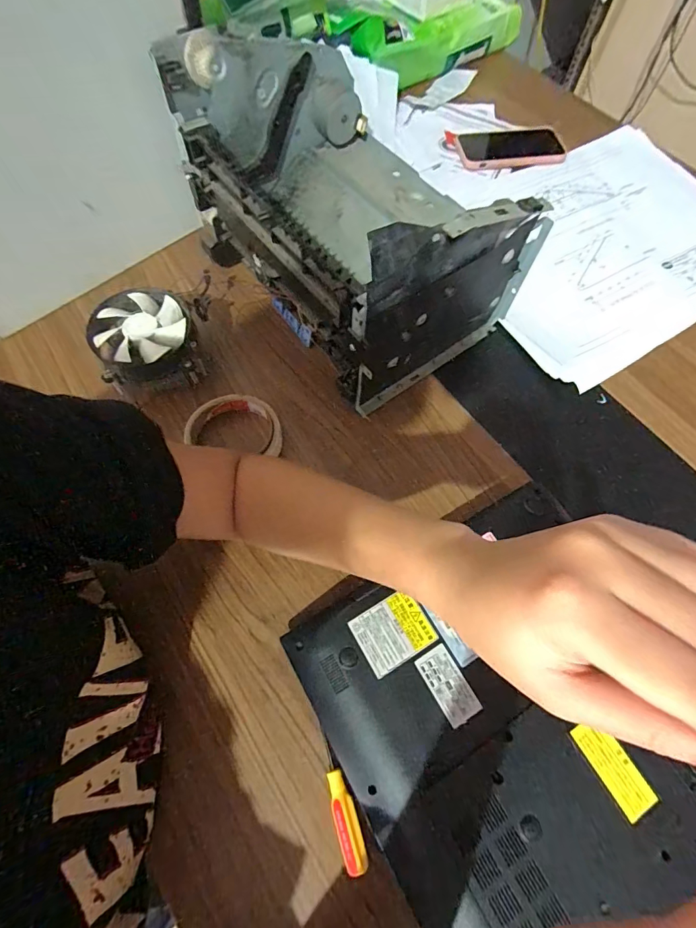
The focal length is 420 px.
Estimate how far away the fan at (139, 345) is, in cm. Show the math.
Opposite edges: (86, 338), (198, 338)
Real size ≈ 11.4 cm
Size in the image = 198 - 86 = 112 px
Distance = focal length · real size / size in the image = 420 · 11.4 / 112 = 42.8 cm
